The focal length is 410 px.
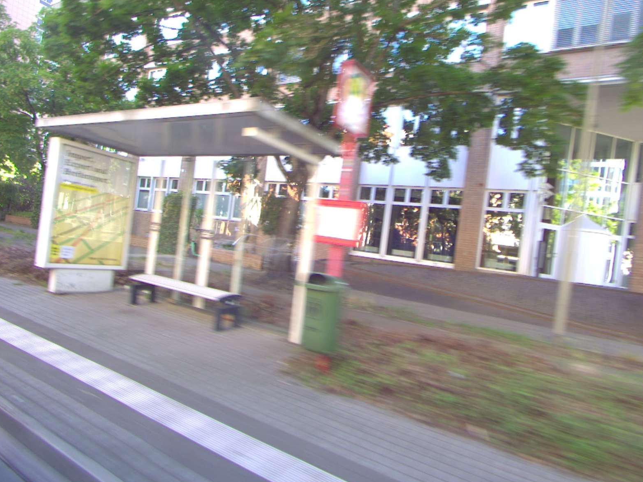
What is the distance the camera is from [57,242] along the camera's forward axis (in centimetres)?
613

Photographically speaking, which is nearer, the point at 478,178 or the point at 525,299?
the point at 525,299

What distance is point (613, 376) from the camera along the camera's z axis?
540cm

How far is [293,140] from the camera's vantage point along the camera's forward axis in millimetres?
4652

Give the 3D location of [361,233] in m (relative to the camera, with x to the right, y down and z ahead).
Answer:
(0.38, -0.07, 3.90)

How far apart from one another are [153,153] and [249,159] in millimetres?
2019

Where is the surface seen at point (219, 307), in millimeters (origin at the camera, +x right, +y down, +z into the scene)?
(-1662, 1046, 6577)

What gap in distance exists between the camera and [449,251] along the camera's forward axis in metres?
17.8

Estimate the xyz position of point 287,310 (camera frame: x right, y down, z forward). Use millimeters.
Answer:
(-538, 1070, 6448)

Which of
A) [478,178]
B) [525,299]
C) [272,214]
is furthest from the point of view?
[478,178]

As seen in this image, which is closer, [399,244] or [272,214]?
[272,214]

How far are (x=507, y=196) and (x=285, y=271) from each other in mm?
9856

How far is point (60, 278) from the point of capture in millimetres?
6211

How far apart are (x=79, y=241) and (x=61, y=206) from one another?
579mm

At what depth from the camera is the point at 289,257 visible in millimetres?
9927

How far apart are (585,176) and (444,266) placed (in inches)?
375

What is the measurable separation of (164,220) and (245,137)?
1351cm

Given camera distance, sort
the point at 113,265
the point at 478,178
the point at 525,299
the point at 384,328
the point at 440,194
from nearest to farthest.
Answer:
the point at 384,328, the point at 113,265, the point at 525,299, the point at 478,178, the point at 440,194

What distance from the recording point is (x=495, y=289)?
1294cm

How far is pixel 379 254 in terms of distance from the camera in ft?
58.5

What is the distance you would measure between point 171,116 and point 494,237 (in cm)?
1521

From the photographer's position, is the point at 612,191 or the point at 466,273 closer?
the point at 466,273

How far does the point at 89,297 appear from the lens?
6351 millimetres
